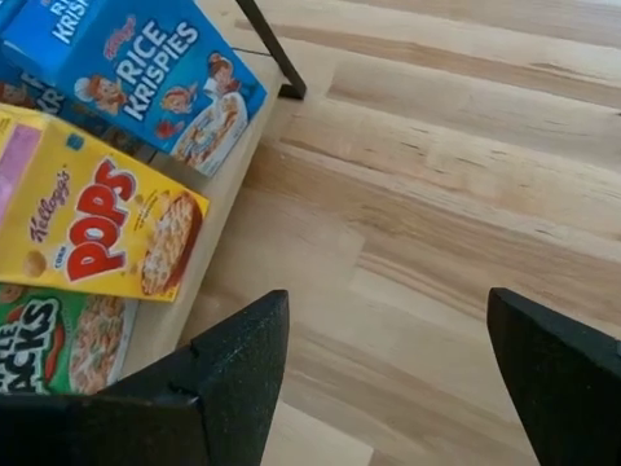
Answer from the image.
Left or right of the claw is the green cereal box seen at 25,341? Answer in JSON.
Answer:
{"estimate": "left"}
Please report the distance between the fingertips and the blue cardboard cereal box seen at 136,56. Measure in centimeters. Answer in JSON.
Answer:
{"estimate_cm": 17.9}
What side-to-side motion aligns the claw with the yellow box seen at 62,218 in centimeters? Answer in JSON. Use signs: + is right.
Answer:
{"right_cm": -14.3}
camera to the green cereal box seen at 25,341 distance pls
Measure in centimeters. Answer in JSON.
Answer:
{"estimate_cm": 20.4}
The yellow box seen at 62,218: still ahead of the fingertips after they advance 5 centimetres in the direction they face? Answer in JSON.
Answer:
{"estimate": true}
Identify whether the end effector should move up or down in the wrist image to point at the green cereal box seen at 25,341. Answer in JSON.
Answer:
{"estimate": "down"}
